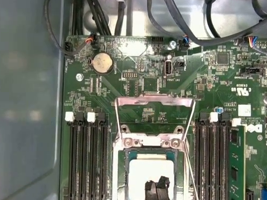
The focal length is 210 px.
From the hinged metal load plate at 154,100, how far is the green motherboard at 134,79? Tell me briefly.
My estimate is 3.1 cm.
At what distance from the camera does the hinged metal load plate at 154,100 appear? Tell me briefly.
20.7 cm from the camera.
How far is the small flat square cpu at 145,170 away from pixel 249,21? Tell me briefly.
About 19.8 cm apart.
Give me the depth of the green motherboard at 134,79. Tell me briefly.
Close to 21.5 cm.
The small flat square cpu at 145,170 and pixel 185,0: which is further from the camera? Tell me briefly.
Pixel 185,0 is further.
